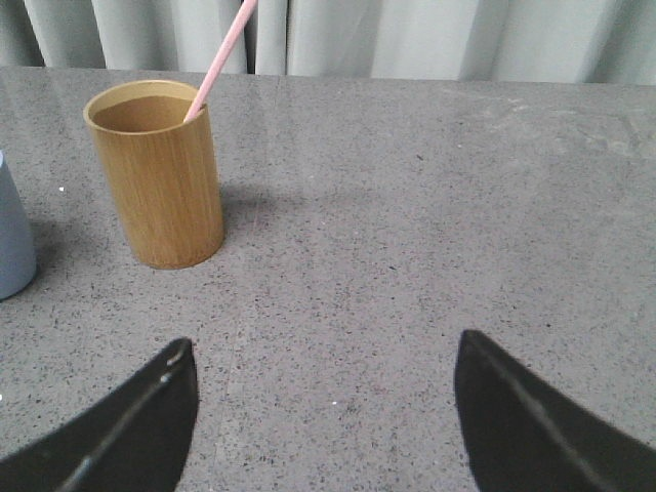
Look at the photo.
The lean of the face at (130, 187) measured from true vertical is 3 deg.
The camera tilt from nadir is 46 deg.
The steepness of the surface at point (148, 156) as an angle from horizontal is 90 deg.
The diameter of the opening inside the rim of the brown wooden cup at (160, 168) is 7.2 cm.
